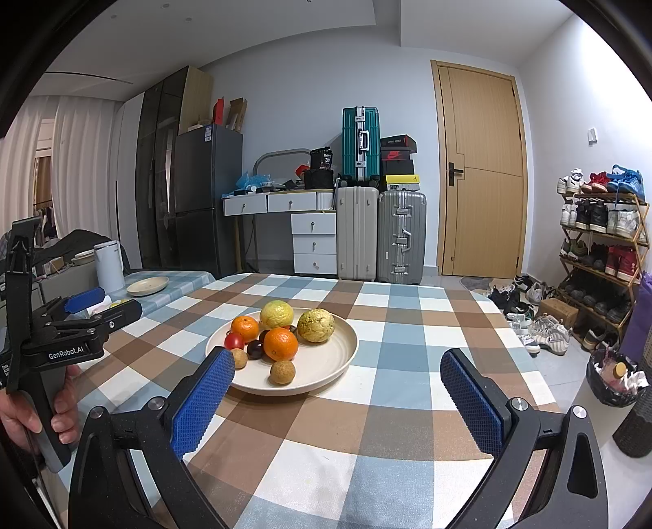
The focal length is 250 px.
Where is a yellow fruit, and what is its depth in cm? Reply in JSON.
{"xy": [277, 313], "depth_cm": 35.5}
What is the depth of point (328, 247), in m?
1.916
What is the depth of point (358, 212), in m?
1.783
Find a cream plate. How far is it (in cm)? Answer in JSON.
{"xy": [320, 364], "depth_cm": 29.7}
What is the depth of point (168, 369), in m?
0.266
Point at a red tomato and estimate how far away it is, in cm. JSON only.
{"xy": [234, 340], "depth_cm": 30.3}
